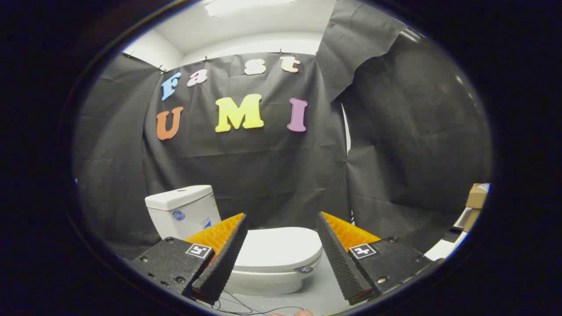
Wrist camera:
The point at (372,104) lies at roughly 60 centimeters from the camera.
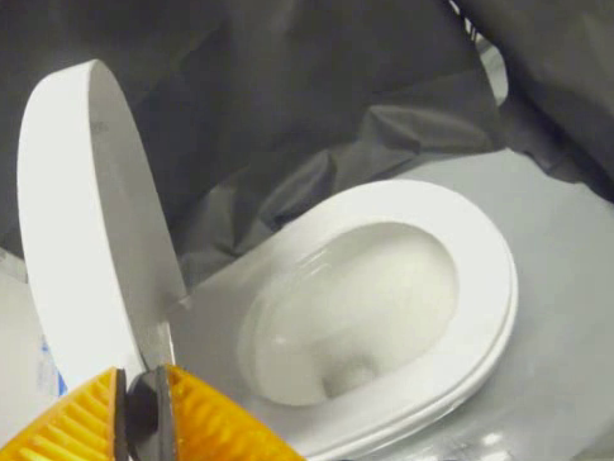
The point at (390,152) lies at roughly 111 centimeters from the camera.
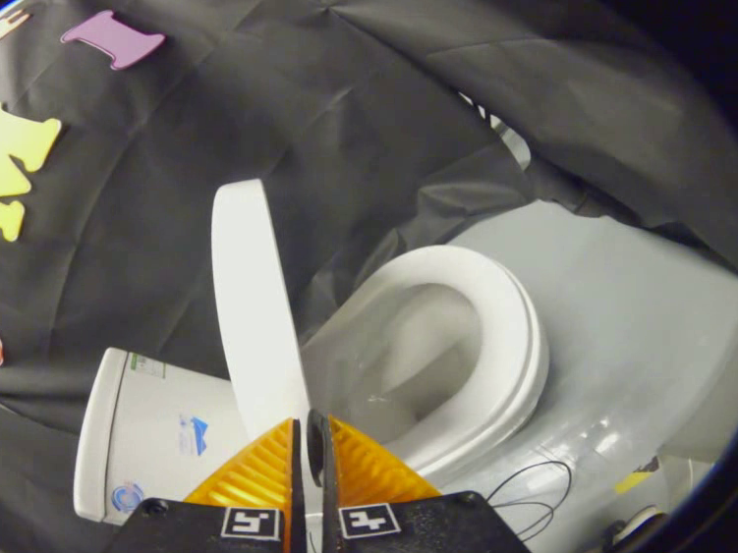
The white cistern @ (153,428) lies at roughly 32 centimeters from the camera.
